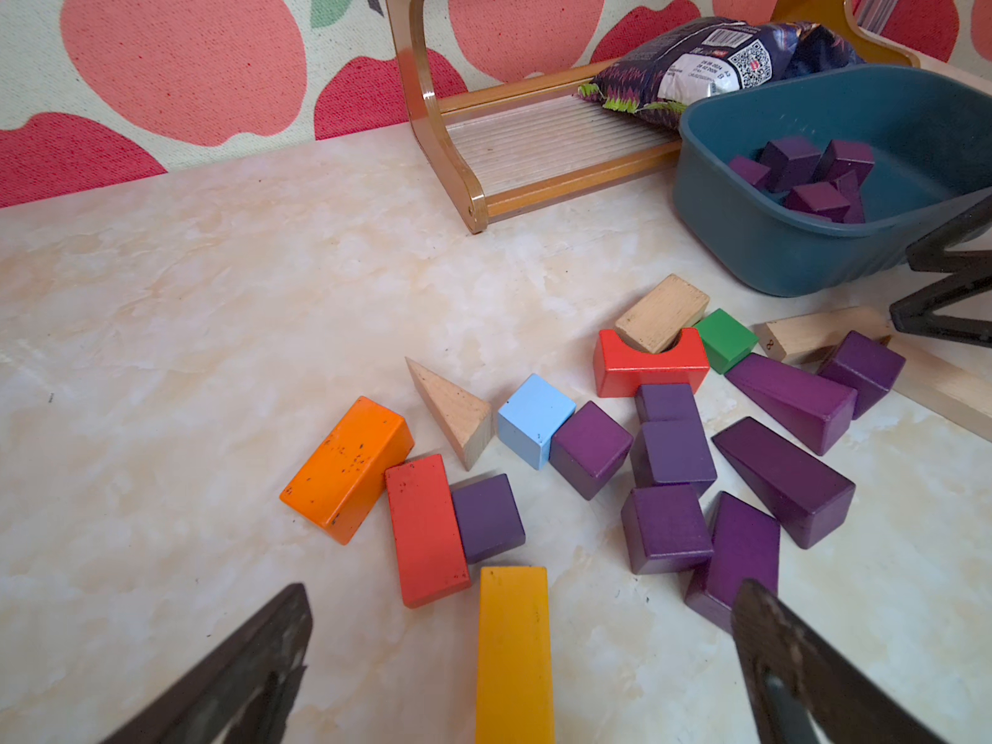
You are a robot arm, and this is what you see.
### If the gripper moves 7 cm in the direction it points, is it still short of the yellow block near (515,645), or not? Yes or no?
No.

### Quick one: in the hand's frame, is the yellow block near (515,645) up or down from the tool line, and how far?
Down by 8.1 cm.

